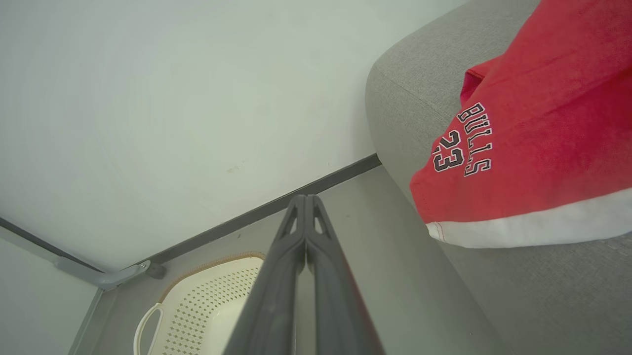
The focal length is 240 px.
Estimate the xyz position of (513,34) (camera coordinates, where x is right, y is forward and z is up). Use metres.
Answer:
(0.225, 0.266, 0.182)

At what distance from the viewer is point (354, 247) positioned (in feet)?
1.992

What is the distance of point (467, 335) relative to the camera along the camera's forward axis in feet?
1.314

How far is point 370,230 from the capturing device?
61.9 centimetres

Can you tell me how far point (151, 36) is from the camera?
17.90 inches

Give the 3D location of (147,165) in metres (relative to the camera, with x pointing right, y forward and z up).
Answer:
(-0.446, 0.639, 0.078)

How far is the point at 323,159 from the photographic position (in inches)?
27.83

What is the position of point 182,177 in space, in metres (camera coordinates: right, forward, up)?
(-0.371, 0.678, 0.049)

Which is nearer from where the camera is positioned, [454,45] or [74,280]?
[454,45]

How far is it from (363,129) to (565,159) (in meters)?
0.523

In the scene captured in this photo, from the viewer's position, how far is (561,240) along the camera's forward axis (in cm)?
16.5

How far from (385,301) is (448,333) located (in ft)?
0.400

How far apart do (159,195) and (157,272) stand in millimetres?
321

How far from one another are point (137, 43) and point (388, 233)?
66.3cm

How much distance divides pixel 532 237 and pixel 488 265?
8.1cm

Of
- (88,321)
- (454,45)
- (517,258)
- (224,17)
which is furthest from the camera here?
(88,321)

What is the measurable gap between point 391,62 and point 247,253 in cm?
46.2

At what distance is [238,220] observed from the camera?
821 mm

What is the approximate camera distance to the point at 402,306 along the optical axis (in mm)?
473

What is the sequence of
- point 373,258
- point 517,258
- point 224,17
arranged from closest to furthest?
point 517,258 → point 224,17 → point 373,258

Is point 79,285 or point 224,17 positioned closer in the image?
point 224,17

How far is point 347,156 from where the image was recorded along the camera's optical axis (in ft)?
2.325

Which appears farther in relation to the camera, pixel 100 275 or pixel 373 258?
pixel 100 275
